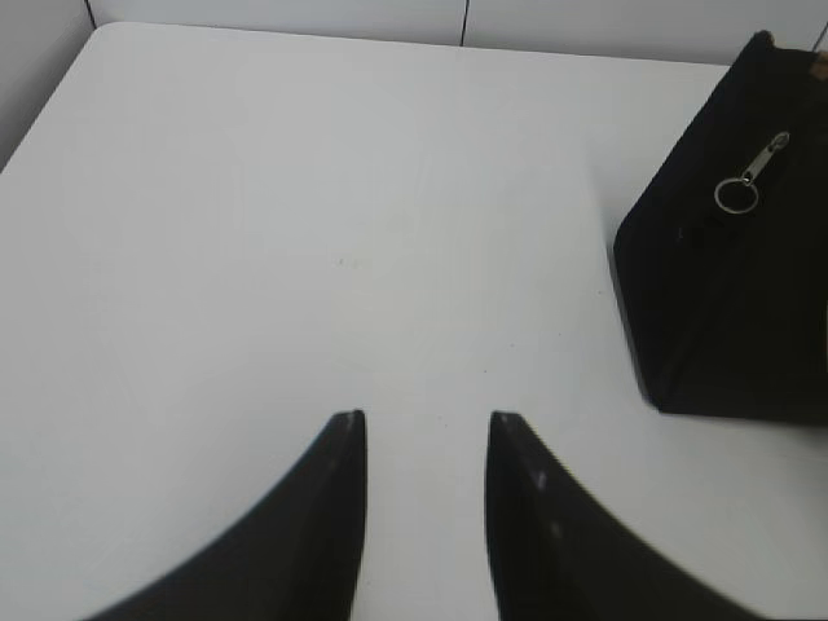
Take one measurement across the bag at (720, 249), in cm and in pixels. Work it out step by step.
Real span ≈ 17.8 cm
Edge pixels: (720, 83), (720, 415)
Span in pixels = 415 − 83 = 332 px
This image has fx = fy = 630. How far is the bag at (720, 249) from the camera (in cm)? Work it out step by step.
Depth = focal length × real span ÷ span in pixels = 630 × 17.8 ÷ 332 = 33.8 cm
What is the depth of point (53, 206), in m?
0.427
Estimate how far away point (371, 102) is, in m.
0.545
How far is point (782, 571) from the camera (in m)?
0.305
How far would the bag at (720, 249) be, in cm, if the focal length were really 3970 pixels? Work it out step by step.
Depth = focal length × real span ÷ span in pixels = 3970 × 17.8 ÷ 332 = 212.8 cm
